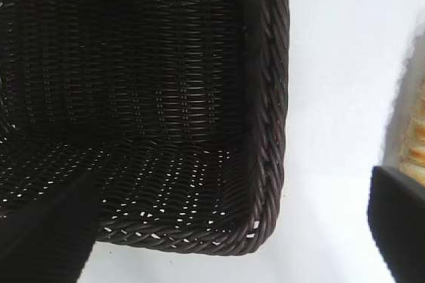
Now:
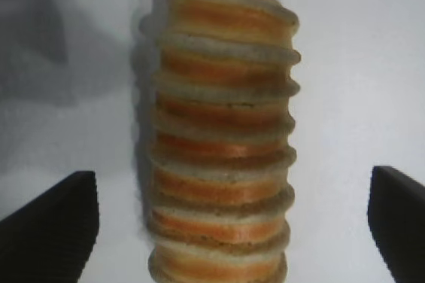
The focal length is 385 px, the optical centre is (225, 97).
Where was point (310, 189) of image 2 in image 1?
out of view
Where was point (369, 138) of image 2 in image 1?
out of view
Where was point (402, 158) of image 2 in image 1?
out of view
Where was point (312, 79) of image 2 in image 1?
out of view
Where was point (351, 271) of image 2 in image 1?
out of view
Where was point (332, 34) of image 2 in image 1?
out of view
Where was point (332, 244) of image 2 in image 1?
out of view
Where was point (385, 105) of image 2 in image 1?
out of view
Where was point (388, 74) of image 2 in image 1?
out of view
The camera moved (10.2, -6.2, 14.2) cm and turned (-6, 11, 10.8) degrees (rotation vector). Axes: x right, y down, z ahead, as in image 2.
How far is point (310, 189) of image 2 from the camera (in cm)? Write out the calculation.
Same point in image 1: out of view, so can't triangulate
Depth by eye: about 17.1 cm
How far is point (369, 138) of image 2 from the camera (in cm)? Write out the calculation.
Same point in image 1: out of view, so can't triangulate
Depth by eye: about 16.8 cm
